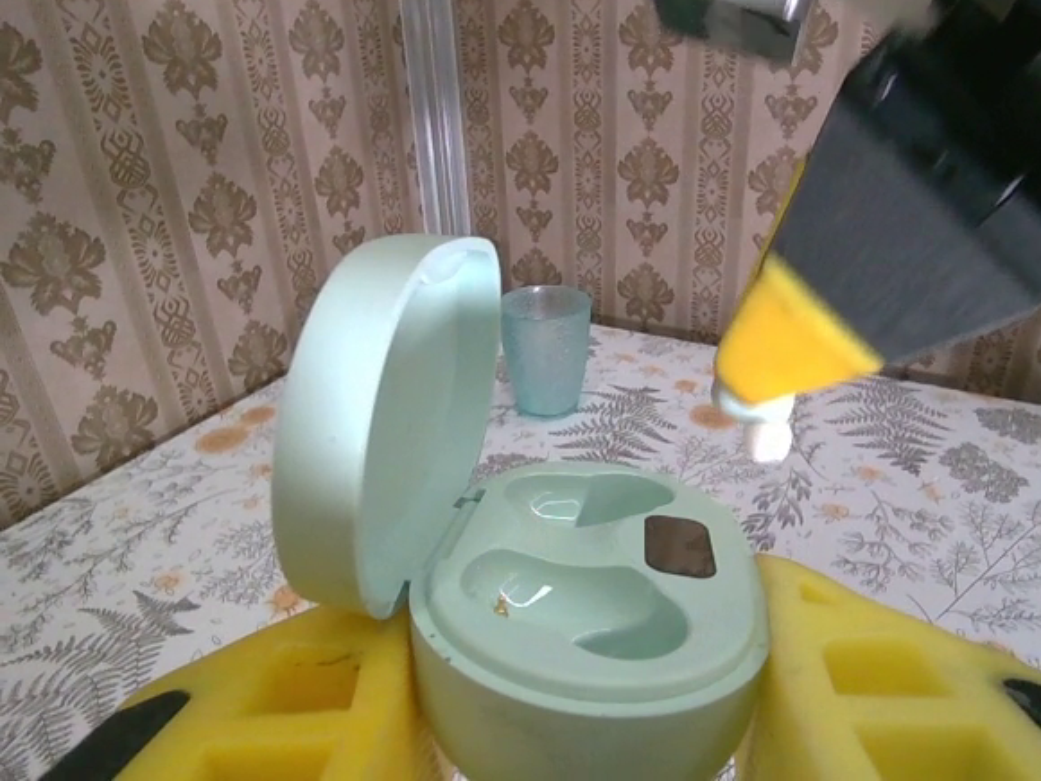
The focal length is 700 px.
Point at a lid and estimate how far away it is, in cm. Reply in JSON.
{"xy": [408, 404], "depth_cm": 8.1}
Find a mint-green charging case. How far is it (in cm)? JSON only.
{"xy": [587, 627], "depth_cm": 7.1}
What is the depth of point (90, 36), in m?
0.489
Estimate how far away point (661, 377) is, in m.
0.661
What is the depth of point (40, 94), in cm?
46.9
